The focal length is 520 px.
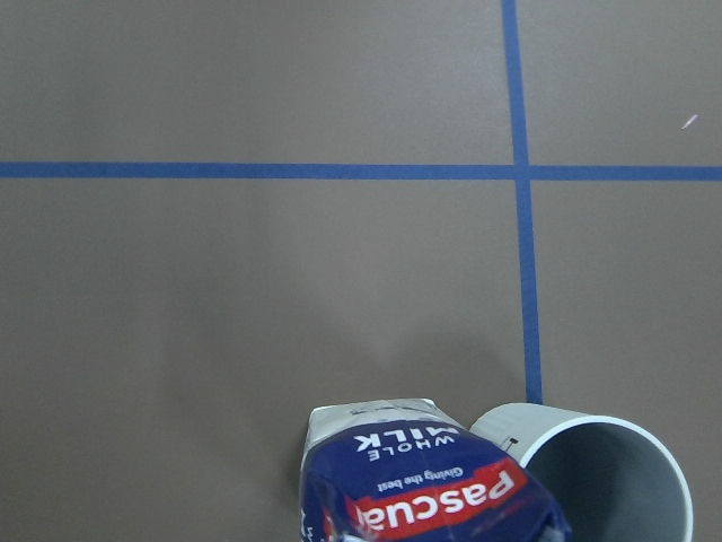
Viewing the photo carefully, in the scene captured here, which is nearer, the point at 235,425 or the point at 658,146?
the point at 235,425

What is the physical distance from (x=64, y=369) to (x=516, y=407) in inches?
10.25

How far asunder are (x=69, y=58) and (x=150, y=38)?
5.2 centimetres

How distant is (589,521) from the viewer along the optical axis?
286 mm

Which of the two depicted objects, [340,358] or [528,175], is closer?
[340,358]

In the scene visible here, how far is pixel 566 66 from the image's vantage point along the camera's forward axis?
0.350 meters

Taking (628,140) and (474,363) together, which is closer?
(474,363)

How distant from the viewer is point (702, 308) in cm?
33.5

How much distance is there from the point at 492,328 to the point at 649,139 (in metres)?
0.166

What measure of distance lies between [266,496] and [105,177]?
214 millimetres

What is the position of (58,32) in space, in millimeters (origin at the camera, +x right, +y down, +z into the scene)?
(-192, -153, 330)

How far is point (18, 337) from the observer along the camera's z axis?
1.002 ft

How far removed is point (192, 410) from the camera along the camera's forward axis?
0.307m

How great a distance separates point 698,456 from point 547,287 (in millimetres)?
139

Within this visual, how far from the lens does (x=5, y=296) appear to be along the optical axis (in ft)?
1.010

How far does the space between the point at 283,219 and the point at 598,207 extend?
20.2cm

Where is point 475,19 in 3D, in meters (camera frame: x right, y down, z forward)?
(0.076, -0.170, 0.350)

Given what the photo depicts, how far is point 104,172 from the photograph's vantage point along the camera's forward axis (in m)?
0.321

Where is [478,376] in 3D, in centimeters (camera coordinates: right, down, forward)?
(7.2, 6.2, 32.0)

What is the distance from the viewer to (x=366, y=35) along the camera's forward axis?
34.4 centimetres

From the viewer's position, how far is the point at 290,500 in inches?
11.97
